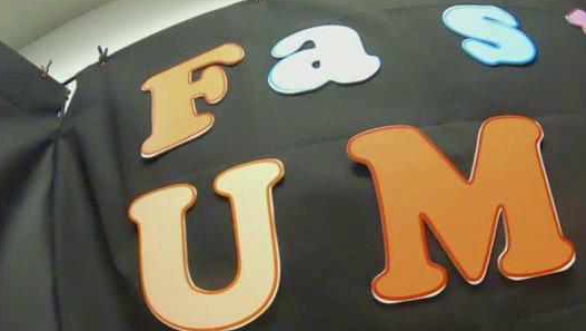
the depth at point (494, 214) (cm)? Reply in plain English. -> The depth is 24.6 centimeters.
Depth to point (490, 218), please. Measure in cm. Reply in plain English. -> 24.6 centimeters from the camera.
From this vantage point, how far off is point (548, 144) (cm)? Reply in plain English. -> Roughly 26.1 centimeters.
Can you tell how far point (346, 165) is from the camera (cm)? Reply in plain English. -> The depth is 31.0 centimeters.
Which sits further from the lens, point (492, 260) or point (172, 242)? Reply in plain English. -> Point (172, 242), it's more distant.
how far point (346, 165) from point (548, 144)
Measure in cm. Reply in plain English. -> I'd say 19.0 centimeters.
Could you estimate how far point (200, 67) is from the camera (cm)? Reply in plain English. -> 44.9 centimeters, roughly.
